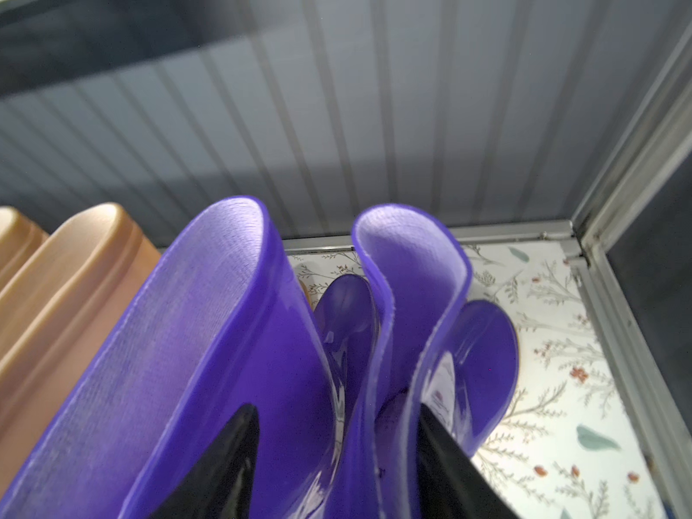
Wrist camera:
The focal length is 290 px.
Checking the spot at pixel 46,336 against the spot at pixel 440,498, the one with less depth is the spot at pixel 440,498.
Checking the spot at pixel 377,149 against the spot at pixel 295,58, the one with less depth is the spot at pixel 295,58.
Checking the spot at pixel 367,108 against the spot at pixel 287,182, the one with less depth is the spot at pixel 367,108.
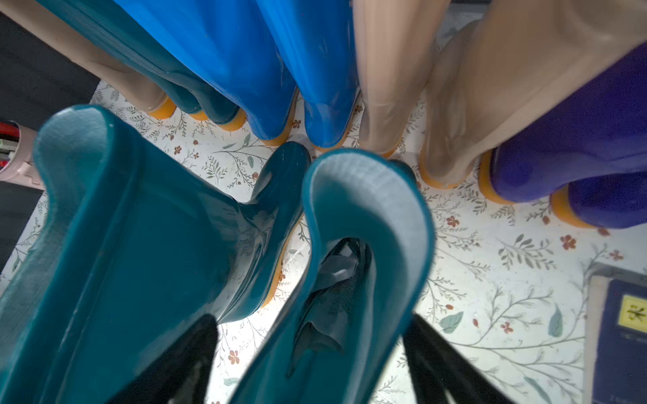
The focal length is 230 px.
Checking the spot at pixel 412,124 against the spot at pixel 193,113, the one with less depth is the spot at pixel 412,124.
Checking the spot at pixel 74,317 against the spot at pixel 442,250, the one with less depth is the spot at pixel 74,317.
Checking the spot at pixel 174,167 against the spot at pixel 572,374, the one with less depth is the spot at pixel 174,167.
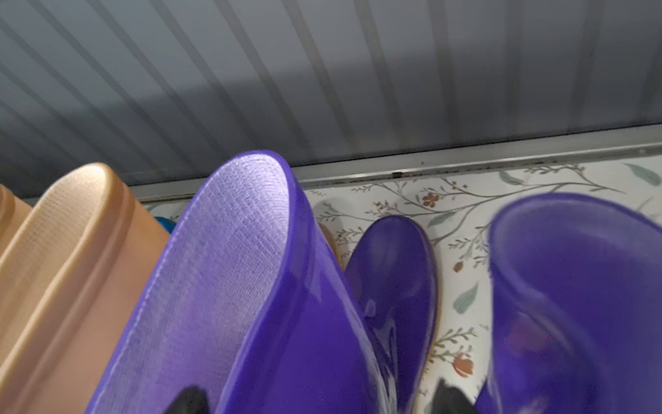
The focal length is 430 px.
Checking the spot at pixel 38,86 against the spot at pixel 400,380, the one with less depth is the spot at pixel 400,380.
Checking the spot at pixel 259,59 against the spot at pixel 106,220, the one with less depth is the spot at pixel 106,220.
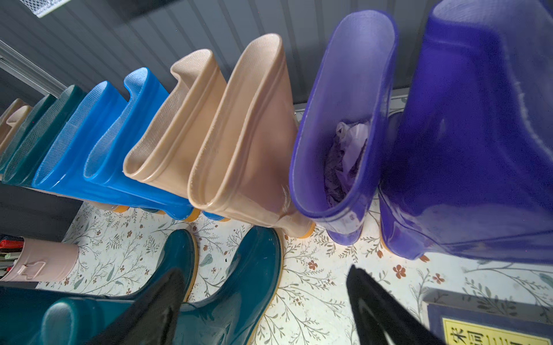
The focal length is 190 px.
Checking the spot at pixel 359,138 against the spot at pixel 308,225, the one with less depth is the spot at pixel 359,138.
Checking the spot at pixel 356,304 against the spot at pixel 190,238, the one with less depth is the spot at pixel 356,304.
